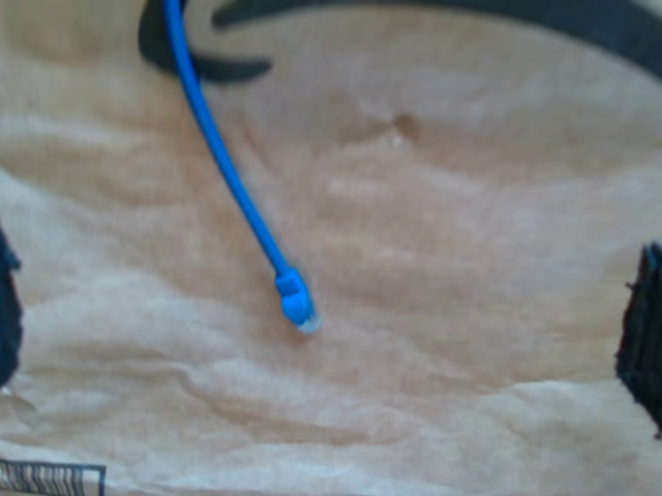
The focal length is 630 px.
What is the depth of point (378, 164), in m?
0.291
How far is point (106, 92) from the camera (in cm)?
26.9
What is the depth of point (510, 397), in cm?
35.1
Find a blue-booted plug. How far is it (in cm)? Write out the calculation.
Position in the image: (297, 305)
Endpoints: (281, 308), (310, 297)
Size in pixels = √((310 − 281)² + (308 − 297)²) = 31 px
Real size ≈ 1.5 cm
Depth = focal length × real size ÷ size in pixels = 630 × 1.5 ÷ 31 = 30.5 cm
